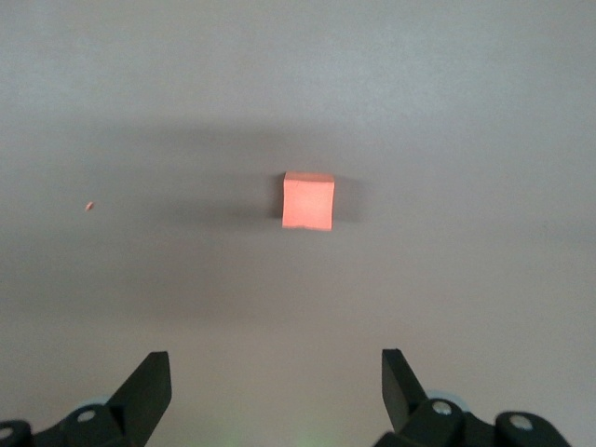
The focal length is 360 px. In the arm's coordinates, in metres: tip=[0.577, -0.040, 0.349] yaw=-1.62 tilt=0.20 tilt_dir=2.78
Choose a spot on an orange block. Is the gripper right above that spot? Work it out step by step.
Orange block: pixel (307, 200)
Where the gripper would land: (303, 201)
Offset right in the image: about 0.005 m
Offset up in the image: about 0.000 m
Image right, in the arm's axes = (cos(yaw), sin(yaw)) = (cos(-1.62), sin(-1.62)) = (-0.049, -0.999)
Image up, in the arm's axes = (-sin(yaw), cos(yaw)) = (0.999, -0.049)
Move = offset right * image right + offset up * image up = 0.005 * (-0.049, -0.999) + 0.000 * (0.999, -0.049) = (0.000, -0.005) m
Goal = tip + move = (0.577, -0.040) + (0.000, -0.005) = (0.577, -0.045) m
Length of the move = sqrt(0.000^2 + (-0.005)^2) = 0.005 m
Lined up (within 0.02 m)? 0.005 < 0.02, so yes
